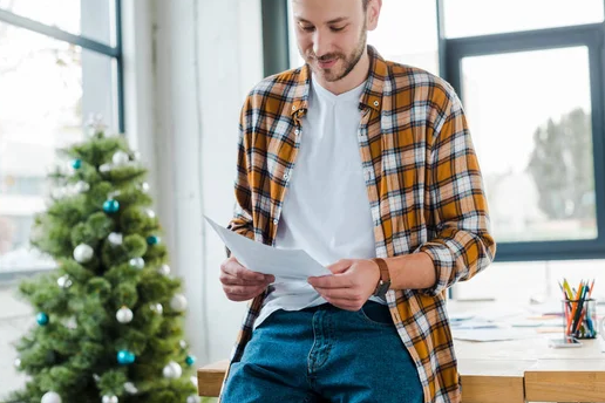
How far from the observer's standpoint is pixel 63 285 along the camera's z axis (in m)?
2.77

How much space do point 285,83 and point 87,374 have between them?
1.70 meters

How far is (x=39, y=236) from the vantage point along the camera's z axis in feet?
9.47

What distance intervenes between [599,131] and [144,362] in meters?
2.49

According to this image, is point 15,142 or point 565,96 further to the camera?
point 565,96

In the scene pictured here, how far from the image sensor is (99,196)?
286cm

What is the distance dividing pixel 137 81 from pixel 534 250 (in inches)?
82.9

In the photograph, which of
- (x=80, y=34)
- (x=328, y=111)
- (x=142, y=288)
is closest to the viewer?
(x=328, y=111)

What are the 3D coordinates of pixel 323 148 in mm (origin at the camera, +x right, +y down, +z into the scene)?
(33, -85, 1362)

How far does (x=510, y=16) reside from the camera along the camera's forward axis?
4273mm

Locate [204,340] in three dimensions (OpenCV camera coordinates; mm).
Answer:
(-475, 674, 4124)

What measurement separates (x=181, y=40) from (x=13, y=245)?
58.0 inches

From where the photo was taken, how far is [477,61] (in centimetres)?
433

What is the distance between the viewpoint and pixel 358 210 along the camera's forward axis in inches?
51.4

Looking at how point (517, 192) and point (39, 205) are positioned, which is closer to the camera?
point (39, 205)

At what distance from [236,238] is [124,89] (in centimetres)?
311

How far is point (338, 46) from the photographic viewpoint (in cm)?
134

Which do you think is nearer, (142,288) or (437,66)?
(142,288)

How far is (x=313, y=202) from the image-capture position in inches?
52.5

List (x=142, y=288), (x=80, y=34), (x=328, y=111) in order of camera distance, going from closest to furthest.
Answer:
1. (x=328, y=111)
2. (x=142, y=288)
3. (x=80, y=34)

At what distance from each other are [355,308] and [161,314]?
6.22 ft

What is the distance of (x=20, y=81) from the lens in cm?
337

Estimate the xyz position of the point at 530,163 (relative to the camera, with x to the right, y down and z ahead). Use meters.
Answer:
(1.14, -0.19, 4.26)
